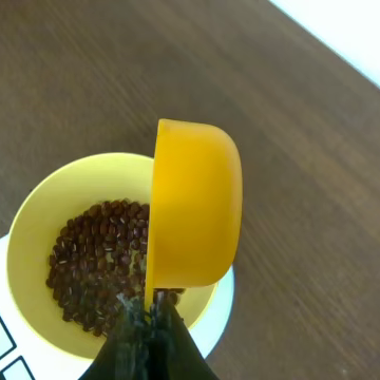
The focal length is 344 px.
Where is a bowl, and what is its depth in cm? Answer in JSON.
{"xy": [31, 216], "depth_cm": 20.3}
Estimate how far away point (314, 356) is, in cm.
24.9
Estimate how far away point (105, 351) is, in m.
0.064
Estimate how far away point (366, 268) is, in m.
0.280
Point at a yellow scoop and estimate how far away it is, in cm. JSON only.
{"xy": [194, 206], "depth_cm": 9.6}
